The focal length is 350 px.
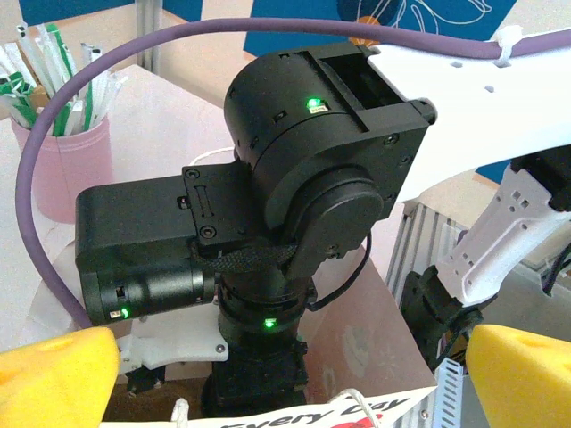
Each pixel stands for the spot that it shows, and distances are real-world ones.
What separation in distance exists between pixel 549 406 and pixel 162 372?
0.223 m

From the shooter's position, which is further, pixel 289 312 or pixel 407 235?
pixel 407 235

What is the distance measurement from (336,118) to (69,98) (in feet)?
0.501

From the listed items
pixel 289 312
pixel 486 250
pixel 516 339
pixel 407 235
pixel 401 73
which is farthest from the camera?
pixel 407 235

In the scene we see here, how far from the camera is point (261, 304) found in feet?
0.677

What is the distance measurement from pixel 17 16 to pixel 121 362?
0.616 metres

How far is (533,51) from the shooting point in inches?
6.64

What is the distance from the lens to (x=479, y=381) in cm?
8.9

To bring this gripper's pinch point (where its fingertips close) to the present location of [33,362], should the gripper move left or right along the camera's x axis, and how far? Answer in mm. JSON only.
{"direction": "left", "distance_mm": 54}

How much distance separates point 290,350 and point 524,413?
189 millimetres

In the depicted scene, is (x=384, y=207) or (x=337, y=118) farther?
(x=384, y=207)

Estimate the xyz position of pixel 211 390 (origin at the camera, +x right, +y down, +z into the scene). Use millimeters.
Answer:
(-50, 119, 234)

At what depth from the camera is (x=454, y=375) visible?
0.519 m

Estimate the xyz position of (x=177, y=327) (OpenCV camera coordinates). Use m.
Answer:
(-0.074, 0.078, 0.237)

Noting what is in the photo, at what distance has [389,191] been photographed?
0.155m

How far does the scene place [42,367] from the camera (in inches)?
2.73

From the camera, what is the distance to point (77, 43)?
0.668m

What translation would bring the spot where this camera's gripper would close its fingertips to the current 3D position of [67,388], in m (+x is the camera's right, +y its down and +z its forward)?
(-0.049, 0.003, -0.019)

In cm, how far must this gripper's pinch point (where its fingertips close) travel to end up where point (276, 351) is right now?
15.6

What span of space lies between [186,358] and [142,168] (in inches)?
18.26

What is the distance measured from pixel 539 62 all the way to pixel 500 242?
0.235 metres

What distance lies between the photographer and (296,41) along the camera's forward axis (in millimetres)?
694

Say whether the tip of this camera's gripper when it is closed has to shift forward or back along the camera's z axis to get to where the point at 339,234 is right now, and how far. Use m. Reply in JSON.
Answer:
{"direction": "forward", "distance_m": 0.048}

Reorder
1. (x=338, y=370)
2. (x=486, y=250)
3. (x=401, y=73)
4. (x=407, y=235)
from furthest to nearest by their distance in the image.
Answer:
(x=407, y=235) → (x=486, y=250) → (x=338, y=370) → (x=401, y=73)

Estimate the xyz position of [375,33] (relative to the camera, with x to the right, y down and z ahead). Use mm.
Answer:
(42, -85, 165)

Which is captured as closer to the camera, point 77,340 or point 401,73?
point 77,340

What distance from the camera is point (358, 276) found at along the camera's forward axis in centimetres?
28.1
